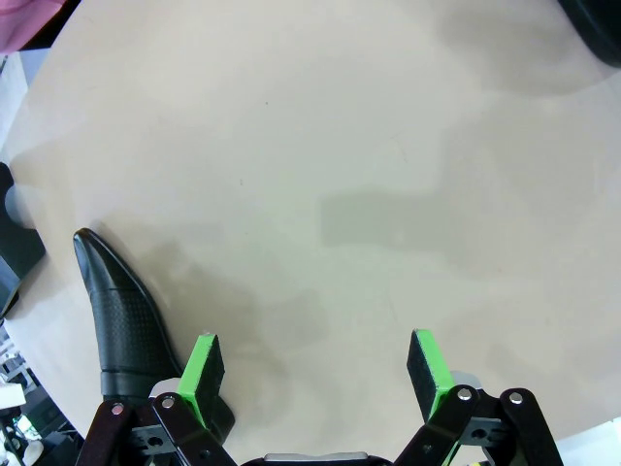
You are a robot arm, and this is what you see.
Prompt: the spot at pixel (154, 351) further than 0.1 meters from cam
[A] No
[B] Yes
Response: [B] Yes

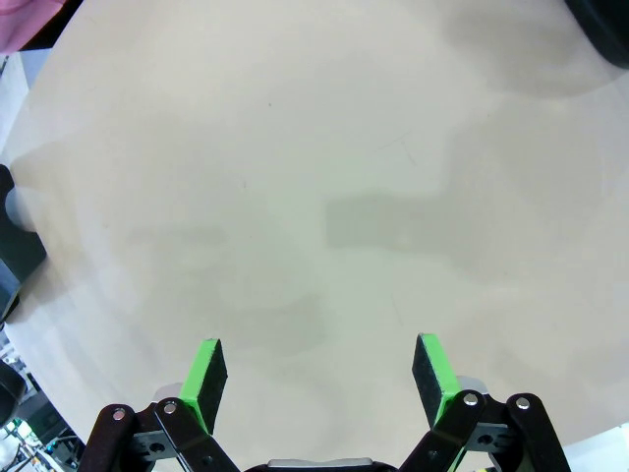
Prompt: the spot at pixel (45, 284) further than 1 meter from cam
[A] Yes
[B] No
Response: [B] No

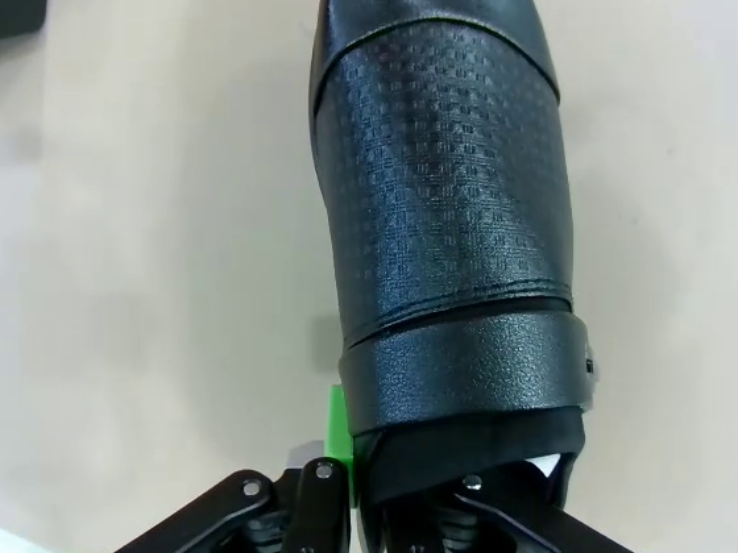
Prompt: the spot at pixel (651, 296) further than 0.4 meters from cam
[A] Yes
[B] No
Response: [B] No

